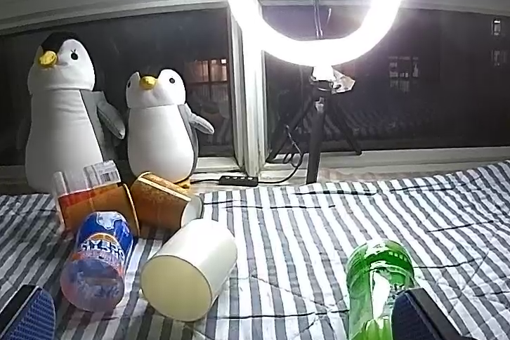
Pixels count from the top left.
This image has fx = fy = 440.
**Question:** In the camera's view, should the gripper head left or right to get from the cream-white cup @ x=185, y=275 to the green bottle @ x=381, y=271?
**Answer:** Right

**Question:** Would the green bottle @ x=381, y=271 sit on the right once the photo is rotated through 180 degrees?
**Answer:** No

